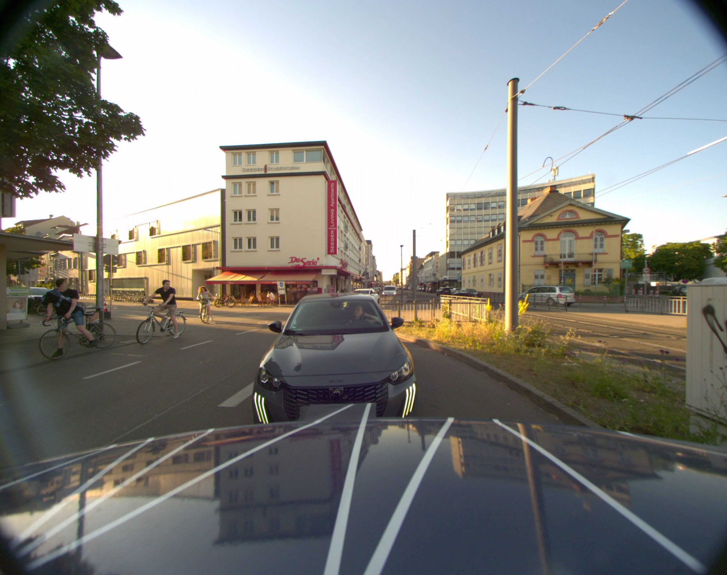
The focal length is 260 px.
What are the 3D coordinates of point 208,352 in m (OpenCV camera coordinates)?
(-4.20, 1.65, 6.85)

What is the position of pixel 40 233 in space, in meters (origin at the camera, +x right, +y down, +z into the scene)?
(-76.15, -13.24, 59.98)

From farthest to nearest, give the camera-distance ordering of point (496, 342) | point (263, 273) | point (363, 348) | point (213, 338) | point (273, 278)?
1. point (263, 273)
2. point (273, 278)
3. point (213, 338)
4. point (496, 342)
5. point (363, 348)

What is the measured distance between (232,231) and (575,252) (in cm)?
3835

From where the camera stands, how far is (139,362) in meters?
6.08

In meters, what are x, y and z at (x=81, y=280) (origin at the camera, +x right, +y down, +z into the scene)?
(-49.41, -1.67, 44.49)

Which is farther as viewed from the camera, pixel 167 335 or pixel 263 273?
pixel 263 273

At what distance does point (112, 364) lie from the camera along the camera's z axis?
232 inches

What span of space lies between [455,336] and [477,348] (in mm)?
664

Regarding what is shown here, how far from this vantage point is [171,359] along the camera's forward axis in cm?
623

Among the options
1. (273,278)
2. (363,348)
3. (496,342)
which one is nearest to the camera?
(363,348)

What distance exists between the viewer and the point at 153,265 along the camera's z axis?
33.1 metres

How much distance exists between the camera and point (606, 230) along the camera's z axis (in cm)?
2865

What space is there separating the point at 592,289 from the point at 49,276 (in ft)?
308

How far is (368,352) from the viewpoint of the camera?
9.77 ft

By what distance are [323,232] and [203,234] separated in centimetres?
1373

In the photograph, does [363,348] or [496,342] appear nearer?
[363,348]

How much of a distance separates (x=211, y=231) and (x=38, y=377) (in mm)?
25483

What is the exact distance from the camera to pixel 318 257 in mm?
25457

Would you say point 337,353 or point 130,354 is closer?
point 337,353

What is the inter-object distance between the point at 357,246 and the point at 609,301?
131 feet

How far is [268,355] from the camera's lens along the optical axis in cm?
301

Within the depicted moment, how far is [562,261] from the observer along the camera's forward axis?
97.1 ft
